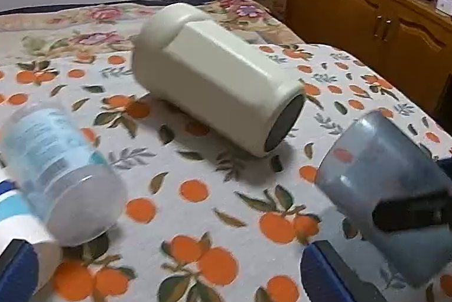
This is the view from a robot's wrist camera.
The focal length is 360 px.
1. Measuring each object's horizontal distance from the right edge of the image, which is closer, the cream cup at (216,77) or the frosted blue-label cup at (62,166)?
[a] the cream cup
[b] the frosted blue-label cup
a
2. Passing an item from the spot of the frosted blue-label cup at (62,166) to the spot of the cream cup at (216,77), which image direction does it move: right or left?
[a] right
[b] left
a
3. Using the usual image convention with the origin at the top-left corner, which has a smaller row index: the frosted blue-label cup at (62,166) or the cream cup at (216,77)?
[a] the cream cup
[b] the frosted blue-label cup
a
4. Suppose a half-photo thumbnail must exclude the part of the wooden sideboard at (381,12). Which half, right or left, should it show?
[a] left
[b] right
a
